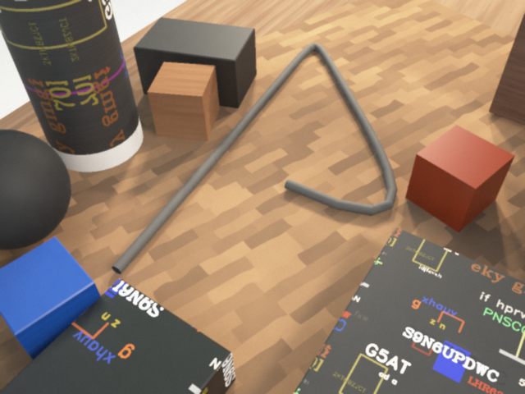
The Euclidean distance from the spot at 440,165 to the block at pixel 184,100 measures 16.7 cm.
Checking the spot at 11,286 against the spot at 238,34, the farther from the camera turns out to be the spot at 238,34.
In the real scene, the spot at 238,34 and the box at pixel 201,50 are separated by 3.4 cm, point to point.
From the lens, the block at pixel 184,100 is about 33.7 cm away.
From the viewpoint of this photo, the box at pixel 201,50 is 36.5 cm away.
From the viewpoint of this photo, the spot at 248,54 is 38.2 cm away.
In this image, the depth of the spot at 348,222 is roughly 30.3 cm.
The spot at 387,195 lies at roughly 30.9 cm from the camera.
